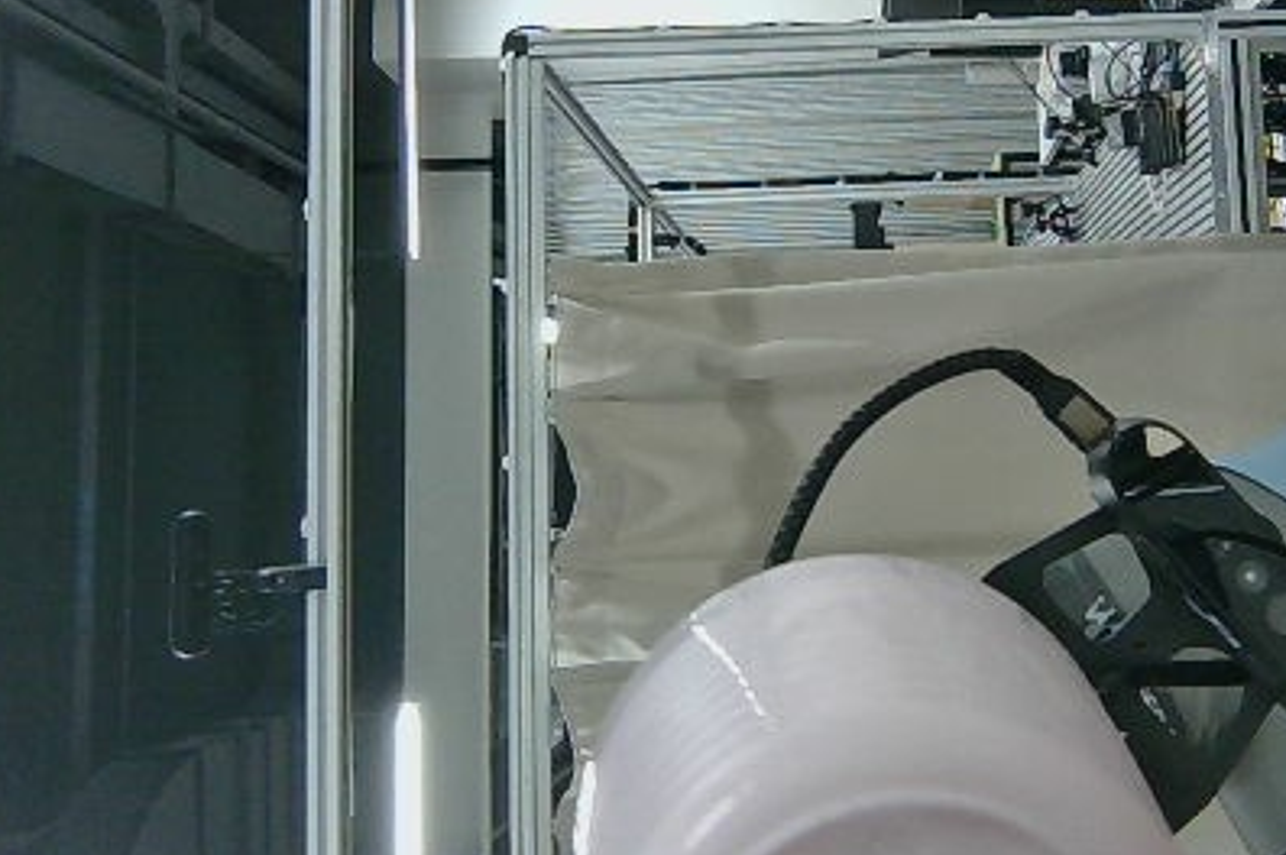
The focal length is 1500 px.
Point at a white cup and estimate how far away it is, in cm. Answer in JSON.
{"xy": [876, 846], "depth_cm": 20.2}
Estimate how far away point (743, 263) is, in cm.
195.4
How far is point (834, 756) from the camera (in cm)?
20.6
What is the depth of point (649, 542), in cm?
191.8
